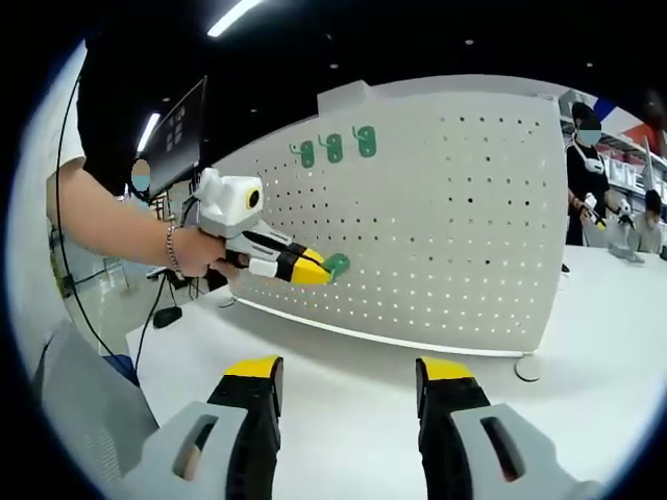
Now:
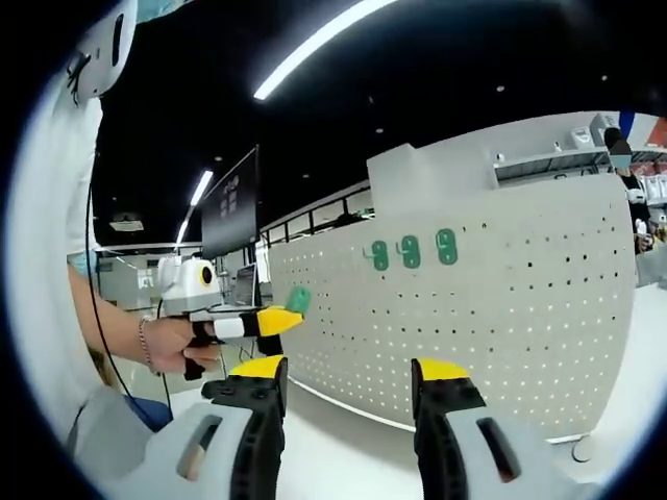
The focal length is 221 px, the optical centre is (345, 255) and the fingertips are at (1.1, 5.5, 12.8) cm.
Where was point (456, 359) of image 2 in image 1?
[398, 268]
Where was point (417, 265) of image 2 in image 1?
[339, 159]
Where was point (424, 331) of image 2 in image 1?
[364, 239]
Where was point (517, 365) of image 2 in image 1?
[457, 277]
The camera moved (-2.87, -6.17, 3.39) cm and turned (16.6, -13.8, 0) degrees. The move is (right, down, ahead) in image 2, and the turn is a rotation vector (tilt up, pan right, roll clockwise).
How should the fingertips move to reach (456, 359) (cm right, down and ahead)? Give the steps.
Same point in image 1: (398, 268)
Lens distortion: too large to triangulate
Depth by eye ≈ 24.6 cm
Right of the camera ≈ 15.0 cm
Down from the camera ≈ 14.0 cm
Offset = (right, down, depth) − fingertips = (15.0, 14.0, 24.6) − (1.1, 5.5, 12.8) = (13.9, 8.5, 11.8) cm
Between the fingers? no
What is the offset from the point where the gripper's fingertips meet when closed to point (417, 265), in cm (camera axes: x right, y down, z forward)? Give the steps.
Same point in image 1: (339, 159)
Lens distortion: too large to triangulate
Depth by eye ≈ 28.5 cm
Right of the camera ≈ 9.7 cm
Down from the camera ≈ 1.2 cm
Offset = (right, down, depth) − fingertips = (9.7, 1.2, 28.5) − (1.1, 5.5, 12.8) = (8.6, -4.3, 15.7) cm
Between the fingers? no
